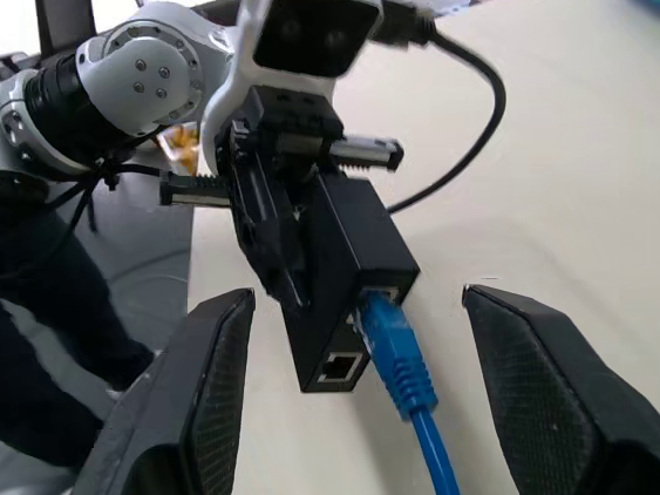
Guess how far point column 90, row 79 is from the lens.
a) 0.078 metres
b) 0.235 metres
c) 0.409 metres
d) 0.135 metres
b
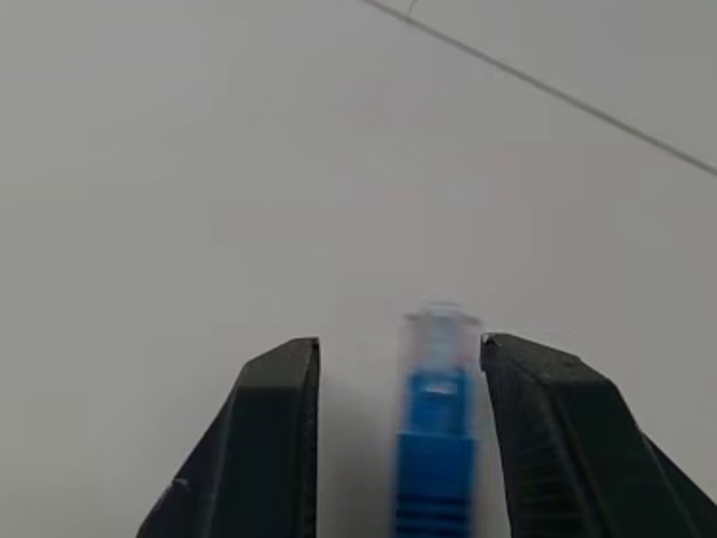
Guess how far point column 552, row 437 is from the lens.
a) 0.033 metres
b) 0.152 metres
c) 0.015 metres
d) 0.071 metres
d
